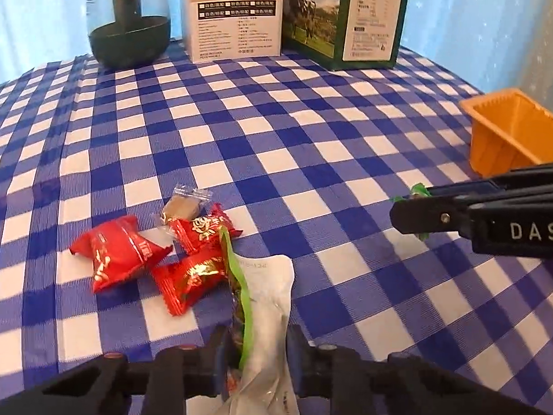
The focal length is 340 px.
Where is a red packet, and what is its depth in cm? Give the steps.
Pixel: (183, 280)
Opposite edges: (185, 258), (200, 297)
Size in pixels = √((200 − 185)² + (297 − 258)²) = 42 px
Actual size ≈ 2.4 cm
Depth = focal length × actual size / size in pixels = 340 × 2.4 / 42 = 19.4 cm
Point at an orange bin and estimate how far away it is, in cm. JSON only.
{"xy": [514, 131], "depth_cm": 34.4}
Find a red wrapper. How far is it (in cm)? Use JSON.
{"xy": [120, 252], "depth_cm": 17.5}
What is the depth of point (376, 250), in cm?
22.2
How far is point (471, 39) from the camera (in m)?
0.652
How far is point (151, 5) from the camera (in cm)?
39.4
